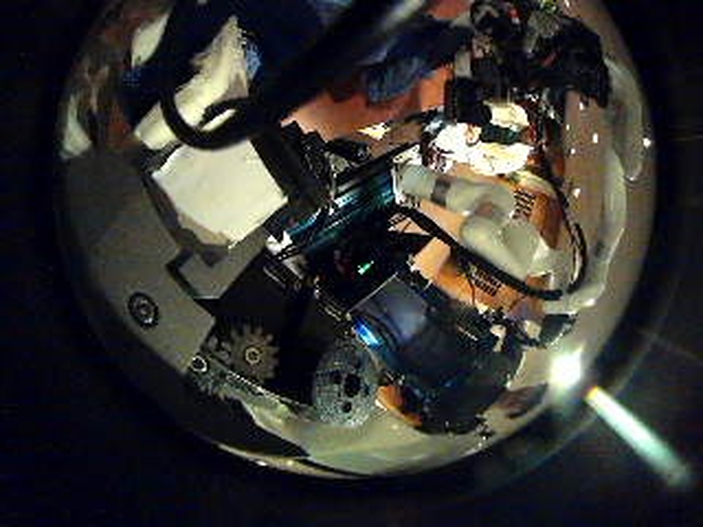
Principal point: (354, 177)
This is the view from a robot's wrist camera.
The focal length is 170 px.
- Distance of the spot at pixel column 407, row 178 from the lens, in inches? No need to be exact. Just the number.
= 19
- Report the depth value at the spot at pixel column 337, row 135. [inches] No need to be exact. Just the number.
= 11
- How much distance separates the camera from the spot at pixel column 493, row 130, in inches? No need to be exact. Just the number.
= 34
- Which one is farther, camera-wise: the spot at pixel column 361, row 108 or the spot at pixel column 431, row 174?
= spot at pixel column 431, row 174
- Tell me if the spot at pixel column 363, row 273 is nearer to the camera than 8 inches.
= no
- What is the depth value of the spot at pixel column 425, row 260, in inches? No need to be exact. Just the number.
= 110
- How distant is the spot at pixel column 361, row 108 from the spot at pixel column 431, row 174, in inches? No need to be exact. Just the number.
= 10
